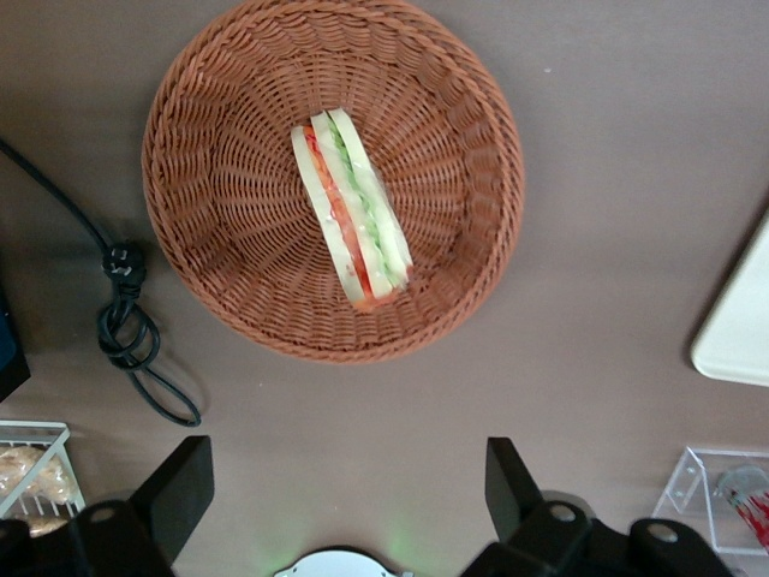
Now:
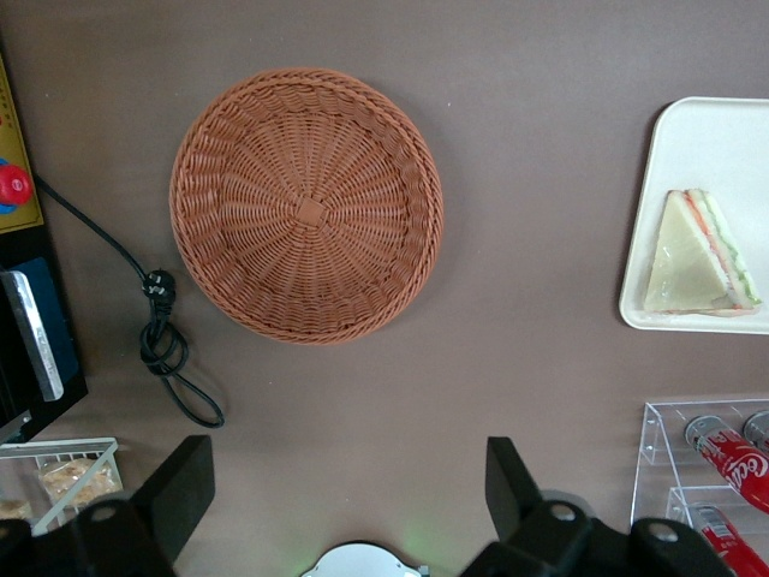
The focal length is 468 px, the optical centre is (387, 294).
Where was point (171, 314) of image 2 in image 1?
[139, 296]
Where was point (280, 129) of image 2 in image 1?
[308, 73]
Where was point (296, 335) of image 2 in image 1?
[302, 350]
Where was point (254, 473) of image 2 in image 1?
[232, 473]
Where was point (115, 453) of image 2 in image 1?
[67, 442]
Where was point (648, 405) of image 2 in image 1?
[688, 450]
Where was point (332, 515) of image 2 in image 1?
[316, 520]
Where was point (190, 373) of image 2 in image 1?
[162, 364]
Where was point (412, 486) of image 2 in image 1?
[411, 502]
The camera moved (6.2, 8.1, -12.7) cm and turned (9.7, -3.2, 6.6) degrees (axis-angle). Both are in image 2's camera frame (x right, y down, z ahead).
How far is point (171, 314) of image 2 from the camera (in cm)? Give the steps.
Match in image 1: (139, 296)
Lens distortion: small
Without the rotation = (139, 296) rotated by (-9.7, 3.2, -6.6) degrees = (173, 402)
Parallax in y = 402 - 314 = 88 px
Pixels from centre = 402 - 294 = 108 px
Depth = (focal length * move down - pixels from centre * move ahead) / parallax = (468 * 8.1 - 108 * (-12.7)) / 88 = (3790.8 - (-1371.6)) / 88 = 5162.4 / 88 = 58.7 cm
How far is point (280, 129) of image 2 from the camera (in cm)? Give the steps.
Match in image 1: (308, 73)
Lens distortion: small
Without the rotation = (308, 73) rotated by (-9.7, 3.2, -6.6) degrees = (320, 173)
Parallax in y = 173 - 129 = 44 px
Pixels from centre = 173 - 294 = -121 px
Depth = (focal length * move down - pixels from centre * move ahead) / parallax = (468 * 8.1 - (-121) * (-12.7)) / 44 = (3790.8 - 1536.7) / 44 = 2254.1 / 44 = 51.2 cm
